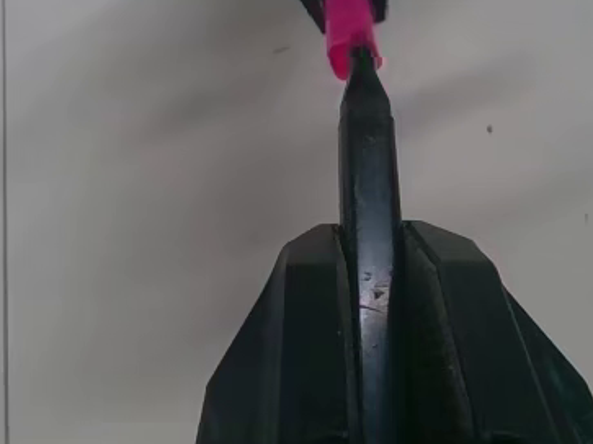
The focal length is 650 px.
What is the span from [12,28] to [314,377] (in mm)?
319

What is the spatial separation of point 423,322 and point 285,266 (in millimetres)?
18

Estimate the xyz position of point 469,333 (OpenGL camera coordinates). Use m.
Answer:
(0.018, -0.011, -0.066)

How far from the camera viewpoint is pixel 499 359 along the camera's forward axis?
6.4 cm

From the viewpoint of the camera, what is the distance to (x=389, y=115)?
101 mm

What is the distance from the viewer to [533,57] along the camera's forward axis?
0.201 m

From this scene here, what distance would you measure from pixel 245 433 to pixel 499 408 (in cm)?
2.4

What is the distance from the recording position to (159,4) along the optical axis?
0.921 feet

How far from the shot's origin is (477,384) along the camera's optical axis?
0.203 ft

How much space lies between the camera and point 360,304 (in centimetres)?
8.2

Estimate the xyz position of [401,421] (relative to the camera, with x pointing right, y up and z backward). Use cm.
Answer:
(1.2, -2.3, -7.5)

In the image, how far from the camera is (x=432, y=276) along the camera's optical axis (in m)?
0.075

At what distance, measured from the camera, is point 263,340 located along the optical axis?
0.071 m

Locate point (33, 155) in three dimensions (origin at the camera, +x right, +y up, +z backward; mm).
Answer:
(-116, 29, -285)

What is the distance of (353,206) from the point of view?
0.092 metres
